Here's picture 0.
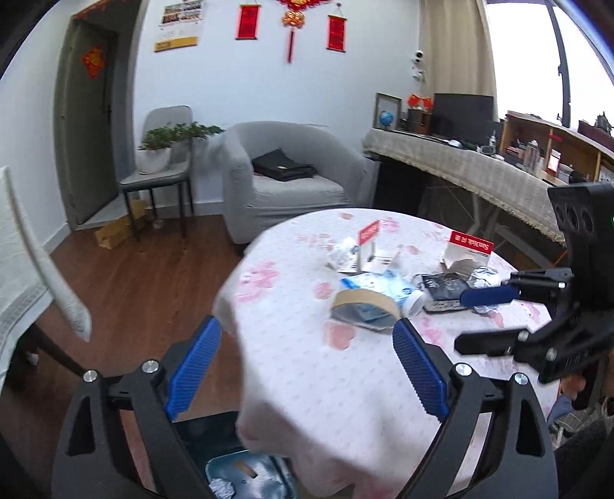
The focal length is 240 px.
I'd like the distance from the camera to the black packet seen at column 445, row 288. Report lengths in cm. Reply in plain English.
It's about 23.0 centimeters away.
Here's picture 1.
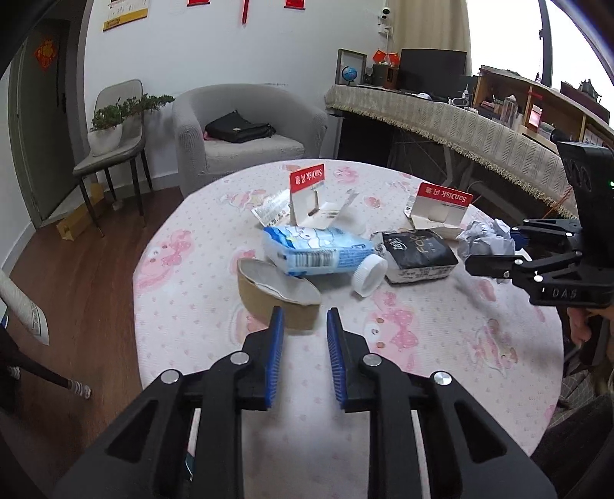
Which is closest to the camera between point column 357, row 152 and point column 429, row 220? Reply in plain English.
Point column 429, row 220 is the nearer one.
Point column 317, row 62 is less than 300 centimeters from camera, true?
Yes
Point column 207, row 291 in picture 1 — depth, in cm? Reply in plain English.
I'd say 16.0 centimeters.
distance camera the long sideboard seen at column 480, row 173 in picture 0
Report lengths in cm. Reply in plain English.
Roughly 77.2 centimeters from the viewpoint.
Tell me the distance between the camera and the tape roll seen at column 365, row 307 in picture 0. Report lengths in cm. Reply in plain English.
Looks like 21.3 centimeters.
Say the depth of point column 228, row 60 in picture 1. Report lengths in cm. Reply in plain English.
Approximately 104.3 centimeters.
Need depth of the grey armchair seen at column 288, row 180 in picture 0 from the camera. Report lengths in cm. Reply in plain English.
About 120.4 centimeters from the camera.
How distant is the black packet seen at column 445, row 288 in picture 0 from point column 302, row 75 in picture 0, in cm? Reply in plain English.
They're about 165.1 centimeters apart.
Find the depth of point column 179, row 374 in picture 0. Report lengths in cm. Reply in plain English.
That's 6.8 centimeters.
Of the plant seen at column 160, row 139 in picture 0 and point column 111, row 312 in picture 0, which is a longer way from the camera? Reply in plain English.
That would be the plant seen at column 160, row 139 in picture 0.
